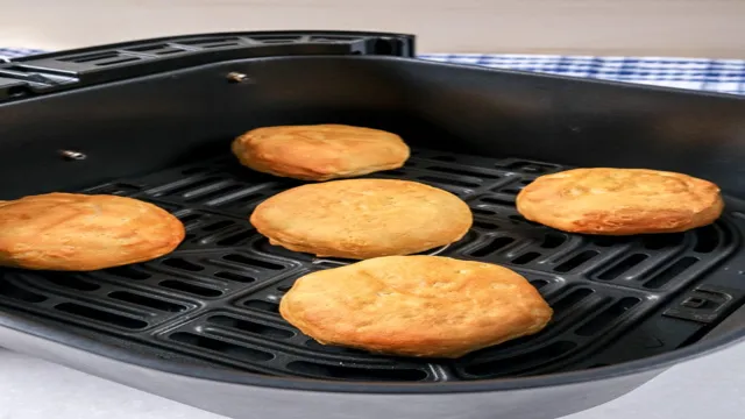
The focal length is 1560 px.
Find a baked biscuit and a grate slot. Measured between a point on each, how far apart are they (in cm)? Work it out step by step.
Baked biscuit: at (414, 305), depth ≈ 42.6 cm
Grate slot: at (520, 361), depth ≈ 41.5 cm
Offset in the image plane ≈ 3.1 cm
Depth offset = 42.6 - 41.5 = 1.1 cm
Straight-line distance = √(offset in the image plane² + depth offset²) = √(3.1² + 1.1²) = 3.3 cm
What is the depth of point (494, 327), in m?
0.417
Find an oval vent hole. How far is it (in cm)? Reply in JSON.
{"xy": [356, 373], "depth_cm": 40.8}
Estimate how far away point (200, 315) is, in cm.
44.1
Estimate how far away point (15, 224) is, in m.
0.495
